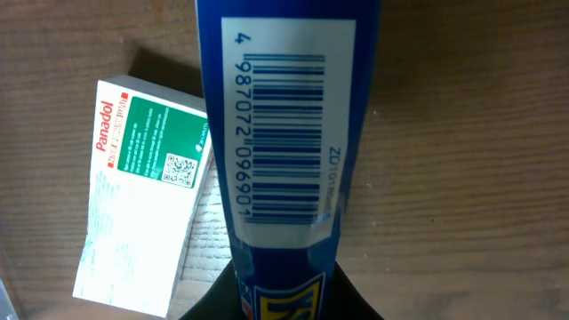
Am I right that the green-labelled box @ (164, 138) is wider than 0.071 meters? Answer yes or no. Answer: no
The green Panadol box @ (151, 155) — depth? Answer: 12.5 centimeters
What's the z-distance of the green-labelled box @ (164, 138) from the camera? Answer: 12.3 centimeters
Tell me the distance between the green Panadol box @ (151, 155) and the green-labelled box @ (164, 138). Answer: 1.0 centimeters
